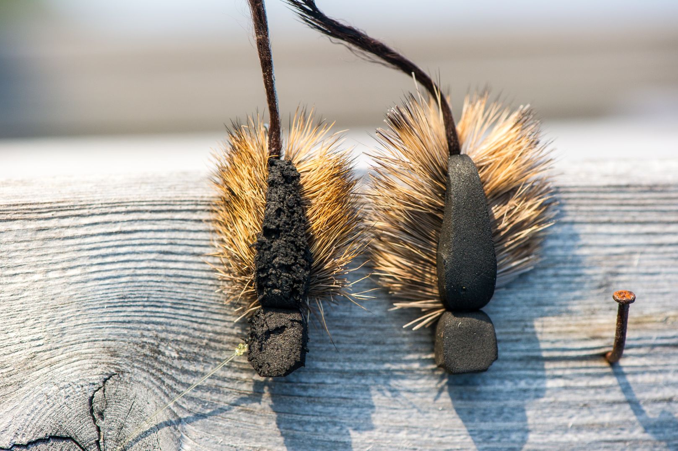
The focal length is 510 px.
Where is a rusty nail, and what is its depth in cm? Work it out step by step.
Pixel: (621, 324)
Endpoints: (614, 363), (626, 290)
Size in pixels = √((626 − 614)² + (363 − 290)²) = 74 px
Physical size ≈ 1.4 cm
Distance from the camera = focal length × physical size / size in pixels = 510 × 1.4 / 74 = 9.6 cm
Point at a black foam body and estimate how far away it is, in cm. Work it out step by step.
Pixel: (465, 240)
Endpoints: (463, 154), (466, 309)
Size in pixels = √((466 − 463)² + (309 − 154)²) = 155 px
Physical size ≈ 2.8 cm
Distance from the camera = focal length × physical size / size in pixels = 510 × 2.8 / 155 = 9.2 cm
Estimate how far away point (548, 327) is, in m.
0.102
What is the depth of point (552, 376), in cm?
10.1
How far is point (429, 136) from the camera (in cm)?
9.9
